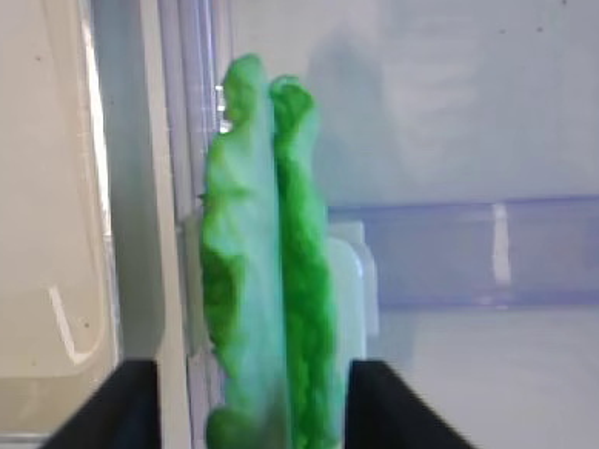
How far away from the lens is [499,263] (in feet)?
0.77

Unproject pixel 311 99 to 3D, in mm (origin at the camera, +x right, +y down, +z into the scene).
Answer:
(2, -26, 159)

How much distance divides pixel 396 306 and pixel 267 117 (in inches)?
4.47

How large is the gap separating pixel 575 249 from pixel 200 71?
124 millimetres

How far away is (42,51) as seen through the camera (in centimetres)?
22.5

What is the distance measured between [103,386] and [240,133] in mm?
46

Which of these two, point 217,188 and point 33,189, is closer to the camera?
point 217,188

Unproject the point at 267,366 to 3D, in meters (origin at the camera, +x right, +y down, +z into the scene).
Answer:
(-0.005, 0.022, 0.115)

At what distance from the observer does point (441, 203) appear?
23.1cm

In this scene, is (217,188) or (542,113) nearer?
(217,188)

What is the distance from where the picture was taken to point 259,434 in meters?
0.11

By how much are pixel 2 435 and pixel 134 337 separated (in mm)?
50

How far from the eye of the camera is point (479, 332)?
0.24 m

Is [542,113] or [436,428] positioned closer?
[436,428]

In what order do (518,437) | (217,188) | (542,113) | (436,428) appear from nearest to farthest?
1. (436,428)
2. (217,188)
3. (542,113)
4. (518,437)

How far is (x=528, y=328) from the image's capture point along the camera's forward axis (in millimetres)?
237

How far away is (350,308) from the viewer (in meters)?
0.18

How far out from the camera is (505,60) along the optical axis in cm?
22.2

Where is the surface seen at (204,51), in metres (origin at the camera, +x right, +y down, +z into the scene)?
(-0.029, -0.052, 0.226)

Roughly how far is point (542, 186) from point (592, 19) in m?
0.05

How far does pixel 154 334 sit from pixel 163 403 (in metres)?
0.02

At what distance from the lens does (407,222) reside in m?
0.23

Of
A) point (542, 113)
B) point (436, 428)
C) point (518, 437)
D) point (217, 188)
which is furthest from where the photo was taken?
point (518, 437)
